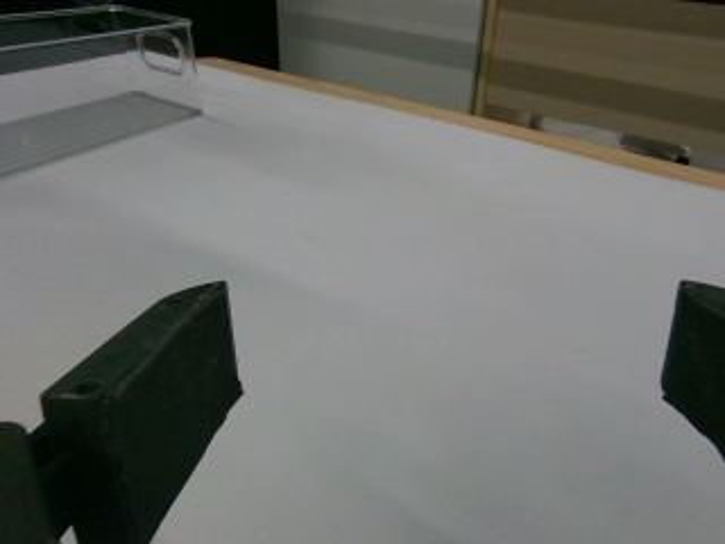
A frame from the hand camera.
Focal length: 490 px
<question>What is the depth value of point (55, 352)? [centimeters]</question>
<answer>Point (55, 352) sits about 20.9 cm away.</answer>
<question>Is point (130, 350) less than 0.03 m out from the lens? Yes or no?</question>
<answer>no</answer>
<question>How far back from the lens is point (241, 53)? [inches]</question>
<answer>I'd say 59.6 in.</answer>
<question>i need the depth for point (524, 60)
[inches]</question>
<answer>52.7 in or so.</answer>
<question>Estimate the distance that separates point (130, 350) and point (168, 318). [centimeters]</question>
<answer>Best guess: 0.9 cm.</answer>
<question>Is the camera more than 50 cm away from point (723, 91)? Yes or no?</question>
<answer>yes</answer>
